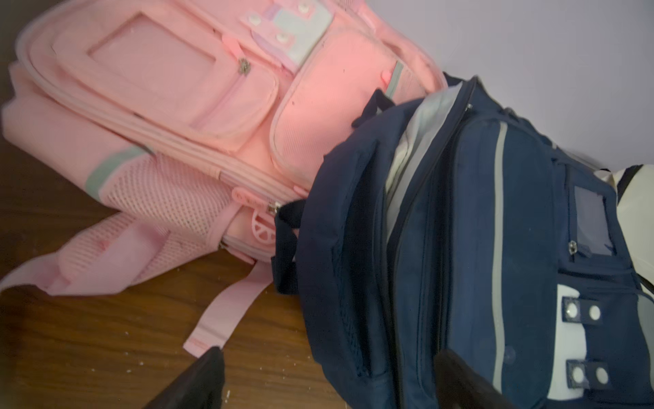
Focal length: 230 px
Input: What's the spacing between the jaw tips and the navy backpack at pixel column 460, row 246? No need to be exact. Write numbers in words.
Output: twelve centimetres
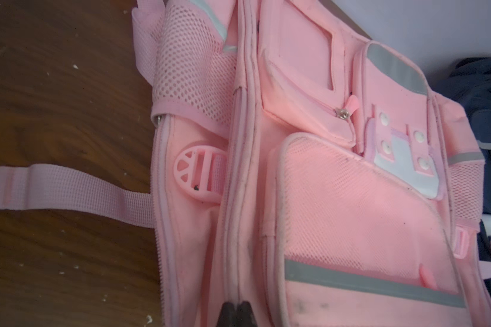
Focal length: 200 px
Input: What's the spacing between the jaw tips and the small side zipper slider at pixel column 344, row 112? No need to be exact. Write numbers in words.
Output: eighteen centimetres
